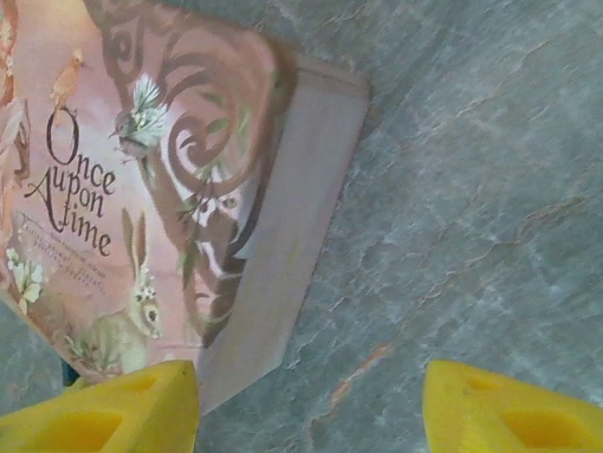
> Figure out the depth difference between the spot at pixel x=224, y=452 and the closer spot at pixel x=239, y=375
[millimeters]
Approx. 90 mm
> What's the distance to the spot at pixel x=8, y=98 from the camera position in millimeters?
Approx. 232 mm
> When you look at this picture and think about how far things are from the camera, which would you say is nearer, the spot at pixel x=485, y=159 or the spot at pixel x=47, y=362?
The spot at pixel x=485, y=159
> From where this photo was taken, how far away is the spot at pixel x=403, y=24 in millimeters?
Approx. 208 mm
> Depth estimate for the spot at pixel x=54, y=269, please. [millimeters]
Approx. 226 mm
